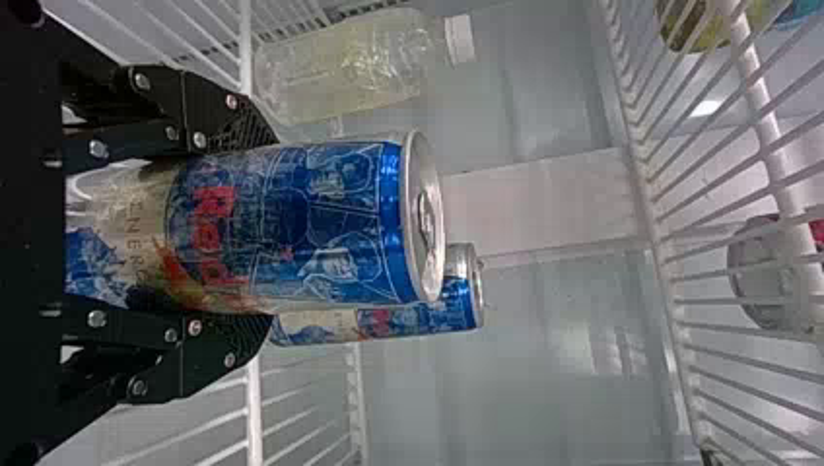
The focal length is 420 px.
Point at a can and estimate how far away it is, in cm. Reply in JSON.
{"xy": [247, 230], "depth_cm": 12.7}
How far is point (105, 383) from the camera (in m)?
0.105
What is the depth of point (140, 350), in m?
0.114
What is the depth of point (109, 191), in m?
0.134
